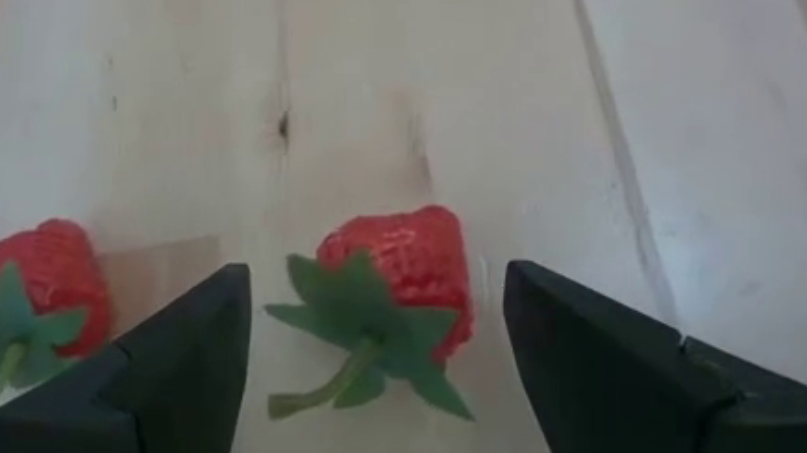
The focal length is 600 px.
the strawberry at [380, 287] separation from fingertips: 4 millimeters.
